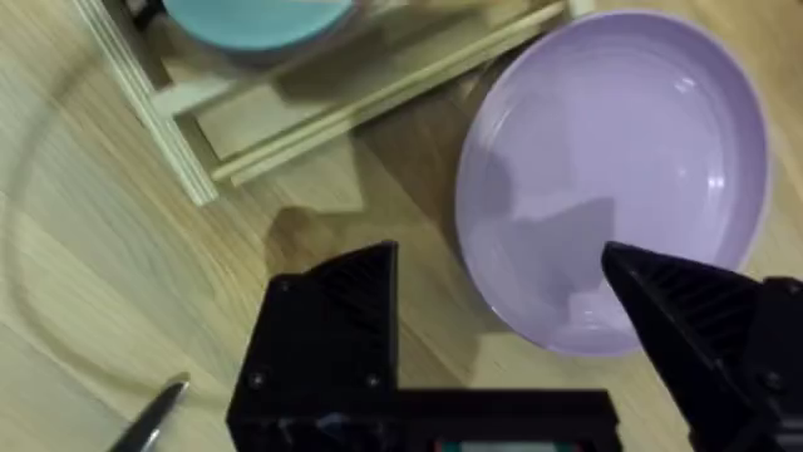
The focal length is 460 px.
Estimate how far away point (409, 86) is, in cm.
20.5
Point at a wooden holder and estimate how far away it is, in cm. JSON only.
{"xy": [251, 138], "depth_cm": 21.1}
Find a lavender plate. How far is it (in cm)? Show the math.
Position in the image: (627, 150)
Opposite edges: (476, 283), (743, 71)
Span in the image = sqrt((743 - 476)**2 + (283 - 71)**2) = 341 px
Real span ~ 17.5 cm
Distance from the camera = focal length * real span / span in the image = 460 * 17.5 / 341 = 23.6 cm
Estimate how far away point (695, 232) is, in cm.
26.2
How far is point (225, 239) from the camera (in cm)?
22.2
